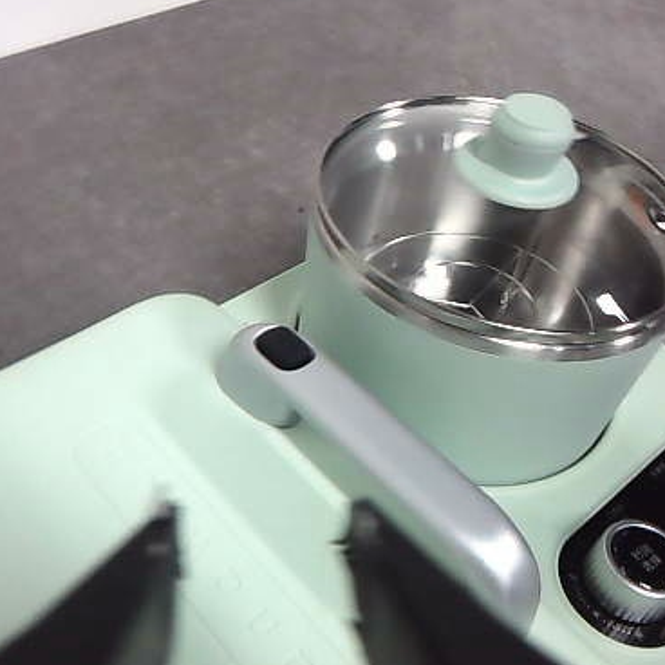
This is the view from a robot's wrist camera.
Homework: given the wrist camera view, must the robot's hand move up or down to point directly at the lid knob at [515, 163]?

Up.

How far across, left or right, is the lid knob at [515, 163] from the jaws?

Right 3.7 inches.

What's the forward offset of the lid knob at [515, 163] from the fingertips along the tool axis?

8.3 inches.

